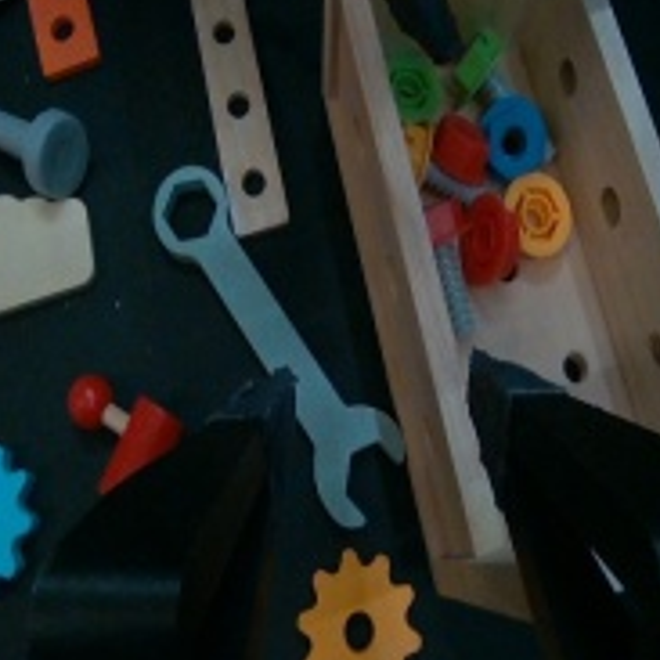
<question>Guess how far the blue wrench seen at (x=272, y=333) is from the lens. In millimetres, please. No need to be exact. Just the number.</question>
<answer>266</answer>
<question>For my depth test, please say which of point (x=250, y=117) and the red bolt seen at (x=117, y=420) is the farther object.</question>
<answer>point (x=250, y=117)</answer>
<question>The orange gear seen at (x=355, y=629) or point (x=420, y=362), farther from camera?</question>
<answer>orange gear seen at (x=355, y=629)</answer>
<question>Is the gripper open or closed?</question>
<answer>Open</answer>
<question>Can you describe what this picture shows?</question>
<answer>A dark gripper is above a dark surface with a toy wrench, gears and other colourful toy tool parts, beside a wooden box holding nuts and bolts.</answer>
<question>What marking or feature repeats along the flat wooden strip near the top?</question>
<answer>It has a row of round holes along it.</answer>
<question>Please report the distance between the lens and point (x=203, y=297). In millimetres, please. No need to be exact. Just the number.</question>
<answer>280</answer>
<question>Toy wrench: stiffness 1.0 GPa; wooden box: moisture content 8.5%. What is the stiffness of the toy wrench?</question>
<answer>1.0 GPa</answer>
